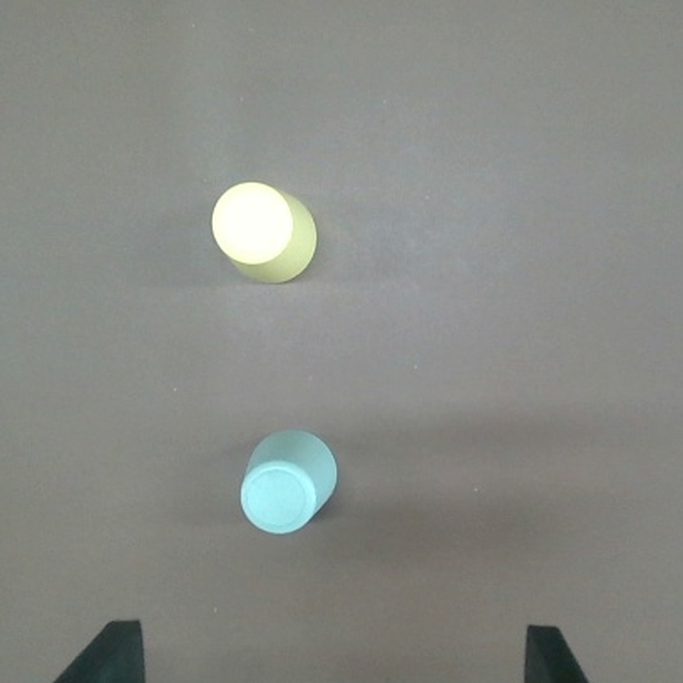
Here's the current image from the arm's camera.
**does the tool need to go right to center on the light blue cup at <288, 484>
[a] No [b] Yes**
a

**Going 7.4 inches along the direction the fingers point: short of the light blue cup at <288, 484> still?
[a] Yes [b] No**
a

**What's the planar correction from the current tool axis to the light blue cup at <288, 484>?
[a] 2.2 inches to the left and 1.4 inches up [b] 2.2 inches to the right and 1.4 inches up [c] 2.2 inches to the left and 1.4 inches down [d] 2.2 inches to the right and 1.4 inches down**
c

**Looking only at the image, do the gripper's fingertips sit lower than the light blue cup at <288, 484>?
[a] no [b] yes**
b

